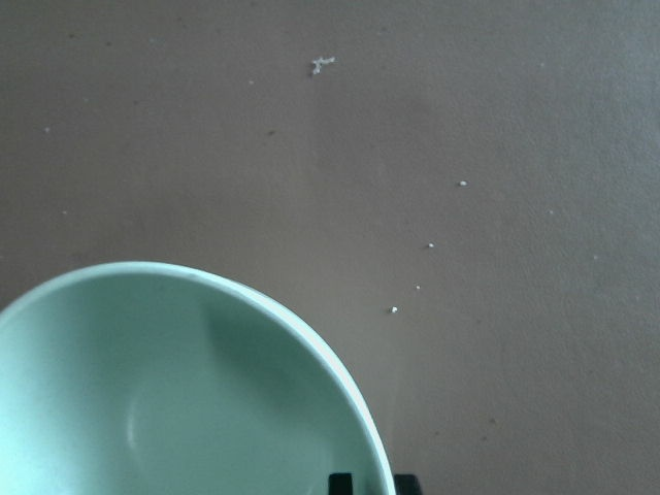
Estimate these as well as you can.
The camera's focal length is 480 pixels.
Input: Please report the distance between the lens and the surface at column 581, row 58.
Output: 0.162 metres
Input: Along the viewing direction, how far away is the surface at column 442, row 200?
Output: 0.171 metres
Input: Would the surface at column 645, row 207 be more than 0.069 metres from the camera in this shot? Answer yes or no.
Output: yes
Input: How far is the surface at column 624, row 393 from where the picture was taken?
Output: 0.163 metres
